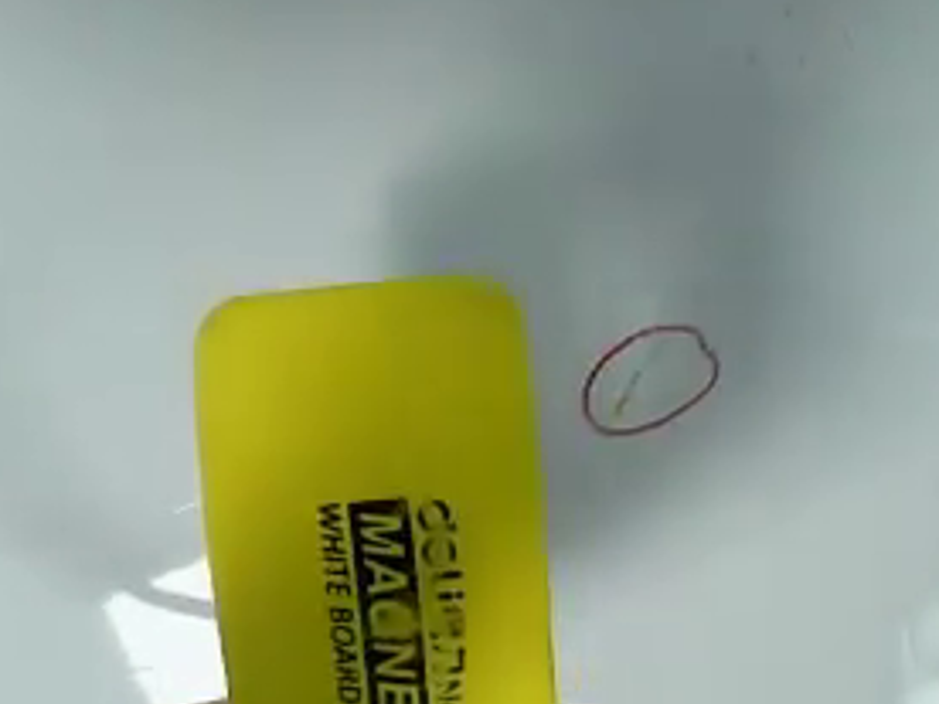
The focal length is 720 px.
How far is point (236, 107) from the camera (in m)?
0.193
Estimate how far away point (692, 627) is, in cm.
19.6
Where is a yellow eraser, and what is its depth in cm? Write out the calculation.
Pixel: (365, 416)
Edges: (224, 637), (546, 612)
Apparent span = √((546 − 224)² + (637 − 612)²) = 323 px
Actual span ≈ 4.5 cm
Depth = focal length × actual span / apparent span = 720 × 4.5 / 323 = 10.0 cm
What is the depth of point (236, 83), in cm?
19.2
